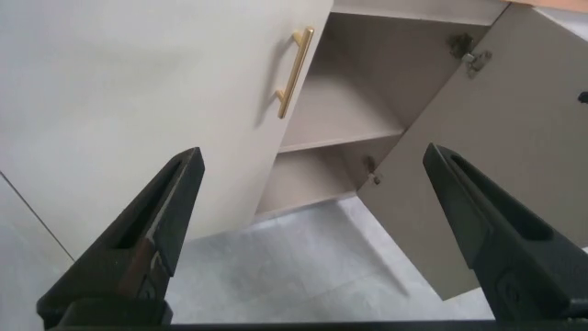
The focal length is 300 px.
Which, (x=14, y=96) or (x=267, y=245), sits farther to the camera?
(x=267, y=245)

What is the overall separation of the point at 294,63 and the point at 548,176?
0.51 m

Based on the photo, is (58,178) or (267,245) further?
(267,245)

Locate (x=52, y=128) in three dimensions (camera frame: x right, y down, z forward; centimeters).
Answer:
(-25.2, -4.4, 31.3)

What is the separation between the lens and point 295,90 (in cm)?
43.5

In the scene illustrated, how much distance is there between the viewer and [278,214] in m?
0.93

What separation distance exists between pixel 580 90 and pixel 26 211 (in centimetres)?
83.2

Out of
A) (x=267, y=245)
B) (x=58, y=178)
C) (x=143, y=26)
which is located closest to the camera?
(x=143, y=26)

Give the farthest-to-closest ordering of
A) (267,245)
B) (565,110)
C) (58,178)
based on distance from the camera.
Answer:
(267,245)
(565,110)
(58,178)

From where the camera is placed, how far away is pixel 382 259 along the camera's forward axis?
958 mm

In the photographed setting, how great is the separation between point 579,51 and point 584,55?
1.0cm

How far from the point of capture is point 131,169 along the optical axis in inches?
16.66

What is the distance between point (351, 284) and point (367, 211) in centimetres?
26.6

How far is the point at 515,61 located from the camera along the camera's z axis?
1.713 ft

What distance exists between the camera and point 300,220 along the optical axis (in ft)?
3.11

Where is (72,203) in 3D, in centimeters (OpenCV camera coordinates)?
(-31.6, 4.8, 42.7)

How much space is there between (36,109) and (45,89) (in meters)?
0.03

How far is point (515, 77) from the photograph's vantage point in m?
0.53

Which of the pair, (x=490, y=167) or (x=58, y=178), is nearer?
(x=58, y=178)

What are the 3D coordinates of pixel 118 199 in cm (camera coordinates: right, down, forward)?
(-27.2, 4.6, 46.5)

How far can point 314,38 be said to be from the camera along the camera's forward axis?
0.38 meters

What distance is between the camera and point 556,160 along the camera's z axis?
0.52 metres

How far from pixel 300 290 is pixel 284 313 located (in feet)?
0.26
